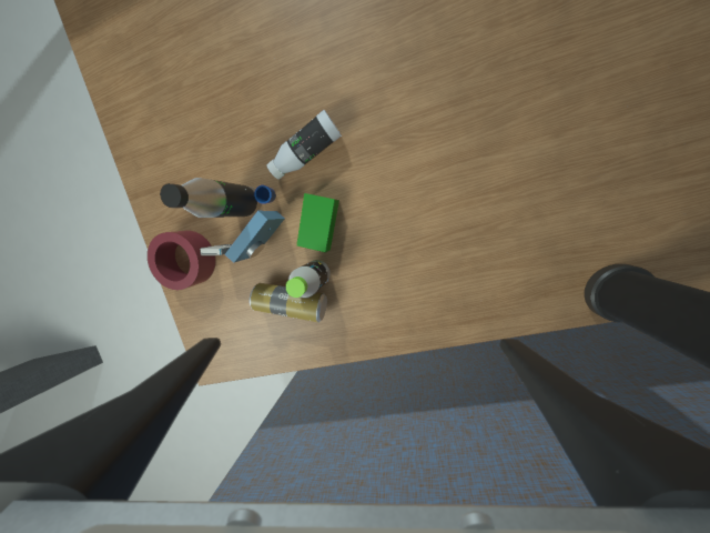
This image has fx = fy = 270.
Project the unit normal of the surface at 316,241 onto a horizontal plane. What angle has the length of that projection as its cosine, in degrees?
90
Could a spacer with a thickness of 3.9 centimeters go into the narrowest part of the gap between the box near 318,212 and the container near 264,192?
Yes
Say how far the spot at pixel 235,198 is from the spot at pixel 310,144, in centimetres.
14.4
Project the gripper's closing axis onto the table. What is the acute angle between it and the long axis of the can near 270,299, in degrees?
7
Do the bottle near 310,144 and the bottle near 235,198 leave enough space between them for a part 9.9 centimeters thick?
No
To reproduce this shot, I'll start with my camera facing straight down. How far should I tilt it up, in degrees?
15
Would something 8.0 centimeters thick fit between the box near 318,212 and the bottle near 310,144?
No
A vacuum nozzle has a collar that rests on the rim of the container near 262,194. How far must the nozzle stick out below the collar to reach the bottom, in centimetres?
1.7
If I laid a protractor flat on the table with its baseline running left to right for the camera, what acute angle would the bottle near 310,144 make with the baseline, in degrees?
34
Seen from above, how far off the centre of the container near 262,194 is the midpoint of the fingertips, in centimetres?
24.6
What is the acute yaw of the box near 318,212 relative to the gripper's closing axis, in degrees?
78
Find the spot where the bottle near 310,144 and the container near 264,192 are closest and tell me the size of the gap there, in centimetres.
2.4
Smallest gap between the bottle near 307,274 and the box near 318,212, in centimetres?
2.3
